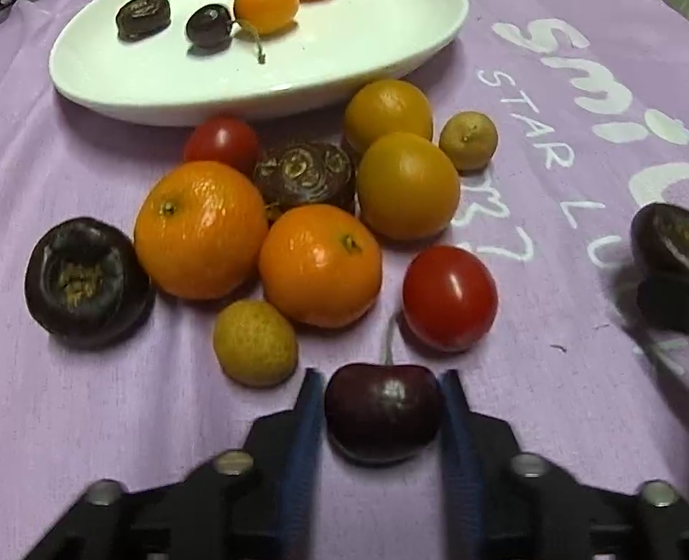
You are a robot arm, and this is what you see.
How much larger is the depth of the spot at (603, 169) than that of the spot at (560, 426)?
2.5 inches

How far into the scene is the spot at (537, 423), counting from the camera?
4.7 inches

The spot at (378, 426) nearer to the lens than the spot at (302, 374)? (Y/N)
Y

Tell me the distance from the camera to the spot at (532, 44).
9.6 inches

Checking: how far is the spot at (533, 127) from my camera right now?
7.7 inches

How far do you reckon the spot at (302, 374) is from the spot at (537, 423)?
2.9 inches

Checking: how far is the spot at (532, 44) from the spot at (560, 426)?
9.7 inches

